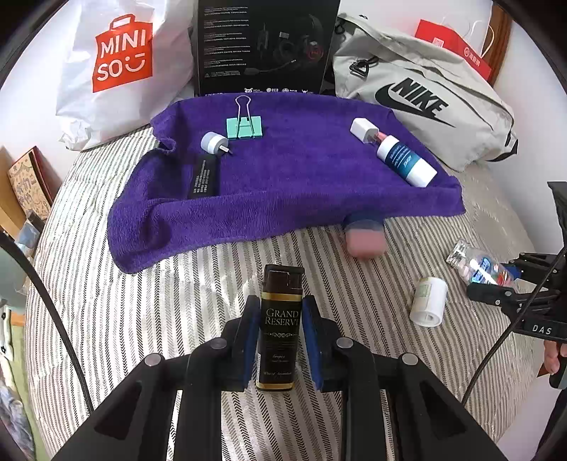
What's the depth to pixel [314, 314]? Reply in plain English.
Around 9.9cm.
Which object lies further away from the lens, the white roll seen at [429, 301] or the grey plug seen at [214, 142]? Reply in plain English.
I'd go with the grey plug.
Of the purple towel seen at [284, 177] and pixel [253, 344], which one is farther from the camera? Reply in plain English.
The purple towel seen at [284, 177] is the farther one.
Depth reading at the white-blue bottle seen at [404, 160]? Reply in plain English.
That's 20.8cm.
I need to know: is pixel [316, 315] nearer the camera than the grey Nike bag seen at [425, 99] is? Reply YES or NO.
YES
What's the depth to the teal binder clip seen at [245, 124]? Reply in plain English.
22.4cm.
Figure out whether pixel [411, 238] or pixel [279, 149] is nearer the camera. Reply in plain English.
Looks like pixel [411, 238].
